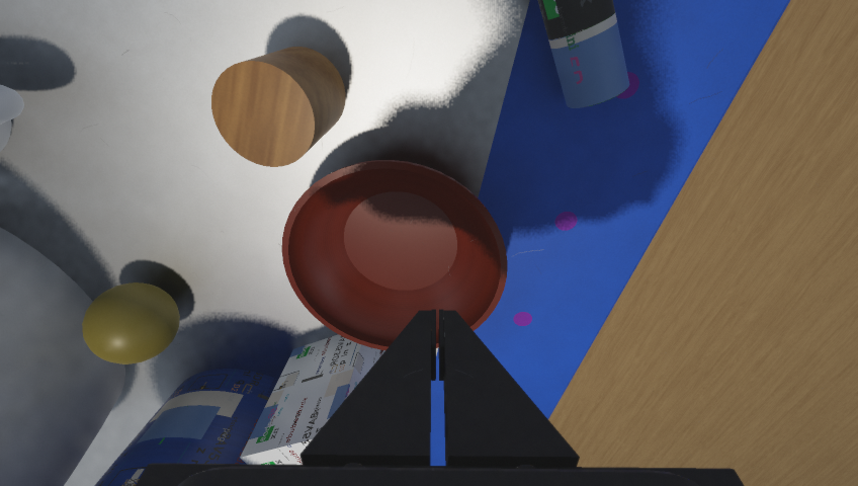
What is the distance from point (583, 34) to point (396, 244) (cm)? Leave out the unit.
11
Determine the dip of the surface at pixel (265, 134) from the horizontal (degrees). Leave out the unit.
0
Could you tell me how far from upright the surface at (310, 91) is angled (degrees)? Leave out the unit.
1
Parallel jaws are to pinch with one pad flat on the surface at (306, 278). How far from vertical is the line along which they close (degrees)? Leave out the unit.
63
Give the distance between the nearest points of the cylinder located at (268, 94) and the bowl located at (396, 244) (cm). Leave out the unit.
1
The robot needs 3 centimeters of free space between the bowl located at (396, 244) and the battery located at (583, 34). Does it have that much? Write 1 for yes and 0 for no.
1
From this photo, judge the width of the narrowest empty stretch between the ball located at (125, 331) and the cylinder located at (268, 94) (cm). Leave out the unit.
11
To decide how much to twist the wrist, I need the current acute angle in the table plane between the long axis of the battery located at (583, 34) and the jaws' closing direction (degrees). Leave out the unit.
66
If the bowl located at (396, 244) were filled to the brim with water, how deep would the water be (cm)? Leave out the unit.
2
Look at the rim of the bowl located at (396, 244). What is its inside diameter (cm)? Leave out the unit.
9
